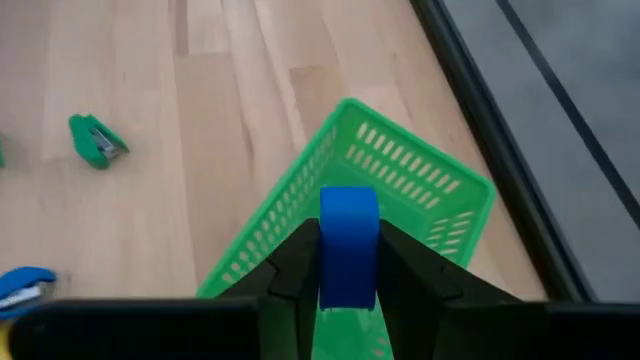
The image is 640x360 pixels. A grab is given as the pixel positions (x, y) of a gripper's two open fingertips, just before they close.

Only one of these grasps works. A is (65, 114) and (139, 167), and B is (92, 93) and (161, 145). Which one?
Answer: A

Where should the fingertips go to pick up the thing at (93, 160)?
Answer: [[67, 167], [123, 123]]

